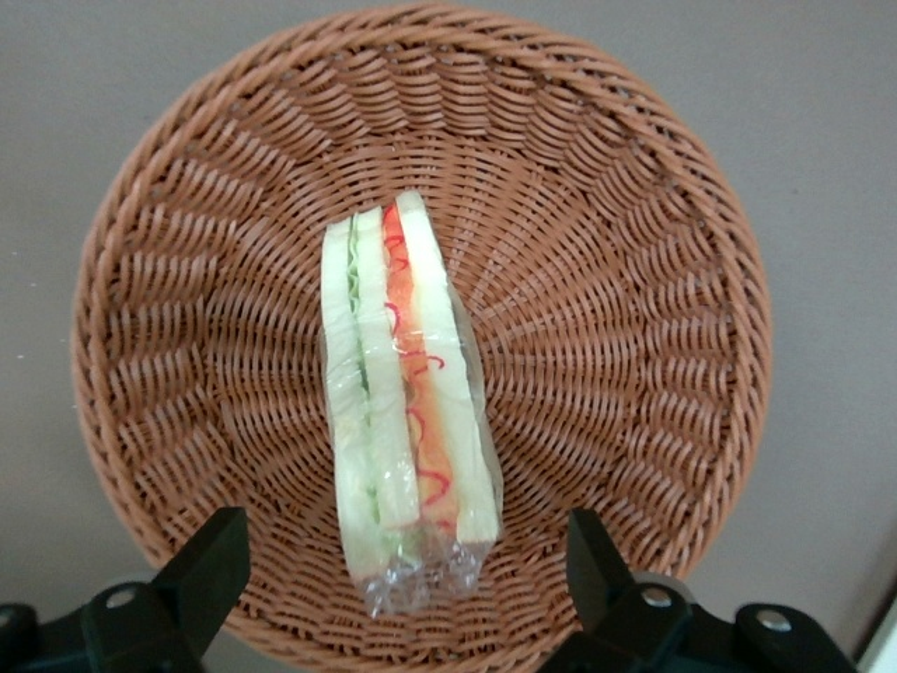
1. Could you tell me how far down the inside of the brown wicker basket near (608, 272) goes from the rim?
4.7 cm
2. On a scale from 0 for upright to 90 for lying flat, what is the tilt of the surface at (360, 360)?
53°
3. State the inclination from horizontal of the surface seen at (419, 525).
15°
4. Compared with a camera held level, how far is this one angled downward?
82°
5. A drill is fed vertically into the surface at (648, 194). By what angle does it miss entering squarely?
67°
